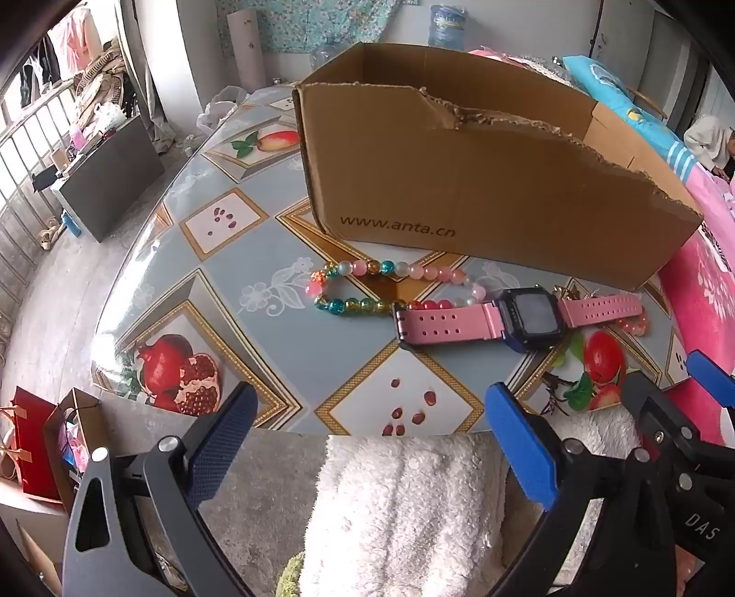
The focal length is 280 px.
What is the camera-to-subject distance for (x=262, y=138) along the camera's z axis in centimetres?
29.0

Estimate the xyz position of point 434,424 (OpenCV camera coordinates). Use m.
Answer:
(0.036, 0.061, 0.140)

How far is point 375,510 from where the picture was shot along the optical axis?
143 mm

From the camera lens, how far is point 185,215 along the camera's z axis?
0.729ft

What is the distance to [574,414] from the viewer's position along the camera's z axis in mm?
138

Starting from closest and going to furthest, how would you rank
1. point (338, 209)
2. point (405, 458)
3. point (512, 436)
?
point (512, 436), point (405, 458), point (338, 209)

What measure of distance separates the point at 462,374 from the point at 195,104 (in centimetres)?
193.0

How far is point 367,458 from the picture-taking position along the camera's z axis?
0.539ft

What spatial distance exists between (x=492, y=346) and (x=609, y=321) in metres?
0.123

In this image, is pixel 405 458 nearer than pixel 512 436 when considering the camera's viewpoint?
No

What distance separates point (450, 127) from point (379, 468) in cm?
19.4

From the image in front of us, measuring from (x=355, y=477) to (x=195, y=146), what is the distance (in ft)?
5.810

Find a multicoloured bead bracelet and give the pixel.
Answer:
(368, 285)

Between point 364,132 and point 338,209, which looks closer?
point 364,132

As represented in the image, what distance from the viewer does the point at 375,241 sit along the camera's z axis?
20.0 cm

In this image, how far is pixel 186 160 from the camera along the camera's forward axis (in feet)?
3.801

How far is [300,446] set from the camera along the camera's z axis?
0.581 m

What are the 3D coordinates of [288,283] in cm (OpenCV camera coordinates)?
(-5.3, -1.8, 18.4)
